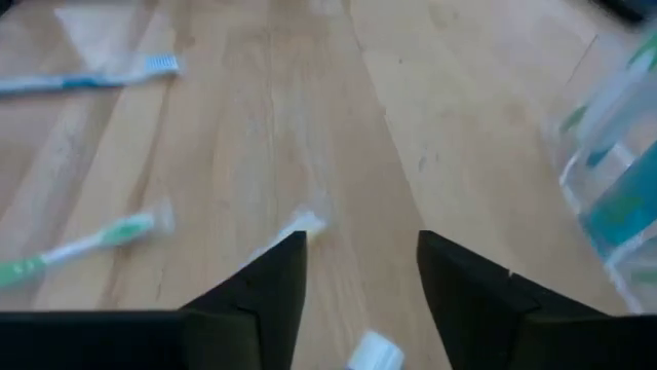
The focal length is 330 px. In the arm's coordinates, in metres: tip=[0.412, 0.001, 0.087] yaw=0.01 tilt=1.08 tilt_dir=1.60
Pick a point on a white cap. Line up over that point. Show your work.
White cap: at (377, 355)
Spot straight below the gripper: (356, 332)
Gap right in the picture ≈ 0.010 m
Gap up in the picture ≈ -0.011 m
Picture right, in the arm's axes = (cos(yaw), sin(yaw)) = (cos(0.01), sin(0.01)) = (1.000, 0.010)
Picture up, in the arm's axes = (-sin(yaw), cos(yaw)) = (-0.010, 1.000)
Move = gap right × picture right + gap up × picture up = 0.010 × (1.000, 0.010) + (-0.011) × (-0.010, 1.000) = (0.010, -0.011) m
New position = tip + move = (0.412, 0.001) + (0.010, -0.011) = (0.422, -0.010) m
Length of the move = √(0.010² + (-0.011)²) = 0.015 m
Already lined up (within 0.02 m)? 0.015 < 0.02, so yes
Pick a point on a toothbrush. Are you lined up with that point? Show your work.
Toothbrush: at (158, 66)
Spot straight below the gripper: (356, 332)
Gap right in the picture ≈ -0.179 m
Gap up in the picture ≈ 0.240 m
Picture right, in the arm's axes = (cos(yaw), sin(yaw)) = (cos(0.01), sin(0.01)) = (1.000, 0.010)
Picture up, in the arm's axes = (-sin(yaw), cos(yaw)) = (-0.010, 1.000)
Move = gap right × picture right + gap up × picture up = -0.179 × (1.000, 0.010) + 0.240 × (-0.010, 1.000) = (-0.181, 0.238) m
New position = tip + move = (0.412, 0.001) + (-0.181, 0.238) = (0.231, 0.239) m
Length of the move = √((-0.181)² + 0.238²) = 0.299 m
Lined up (within 0.02 m)? 0.299 ≥ 0.02, so no
